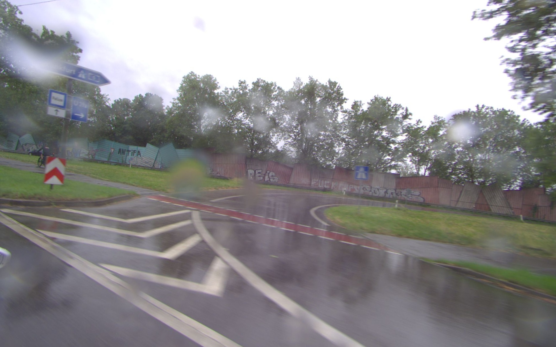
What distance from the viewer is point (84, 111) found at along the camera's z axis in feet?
38.0

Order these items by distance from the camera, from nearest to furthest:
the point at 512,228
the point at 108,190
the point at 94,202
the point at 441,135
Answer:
the point at 94,202, the point at 108,190, the point at 512,228, the point at 441,135

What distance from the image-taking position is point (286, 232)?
917cm

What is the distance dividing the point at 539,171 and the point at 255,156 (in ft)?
157

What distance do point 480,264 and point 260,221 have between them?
682 centimetres

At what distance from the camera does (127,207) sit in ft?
30.1

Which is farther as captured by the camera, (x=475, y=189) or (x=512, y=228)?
(x=475, y=189)

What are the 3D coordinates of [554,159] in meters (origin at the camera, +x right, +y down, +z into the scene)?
(11.48, -0.89, 11.93)

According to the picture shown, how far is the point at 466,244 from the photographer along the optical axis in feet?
35.8

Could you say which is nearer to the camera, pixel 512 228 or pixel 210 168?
pixel 512 228

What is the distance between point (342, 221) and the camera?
1342 centimetres

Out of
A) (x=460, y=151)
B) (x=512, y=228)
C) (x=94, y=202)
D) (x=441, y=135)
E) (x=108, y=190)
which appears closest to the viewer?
(x=94, y=202)

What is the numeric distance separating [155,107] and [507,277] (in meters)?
60.6

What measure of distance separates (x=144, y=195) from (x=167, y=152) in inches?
1692

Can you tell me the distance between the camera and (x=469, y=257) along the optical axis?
9.16m

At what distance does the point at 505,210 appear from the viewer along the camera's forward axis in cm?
4652

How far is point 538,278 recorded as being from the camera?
6444 millimetres

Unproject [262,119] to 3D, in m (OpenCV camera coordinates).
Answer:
(-2.98, -10.27, 49.55)

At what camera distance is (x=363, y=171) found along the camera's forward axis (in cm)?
1765

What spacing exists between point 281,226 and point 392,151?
143 ft

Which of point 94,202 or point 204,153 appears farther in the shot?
point 204,153

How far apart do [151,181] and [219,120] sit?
38607mm

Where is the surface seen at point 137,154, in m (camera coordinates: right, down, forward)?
(-26.87, -4.93, 54.02)
